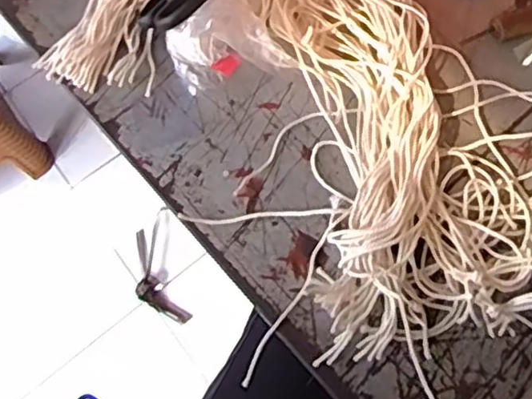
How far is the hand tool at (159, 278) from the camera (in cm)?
128.9
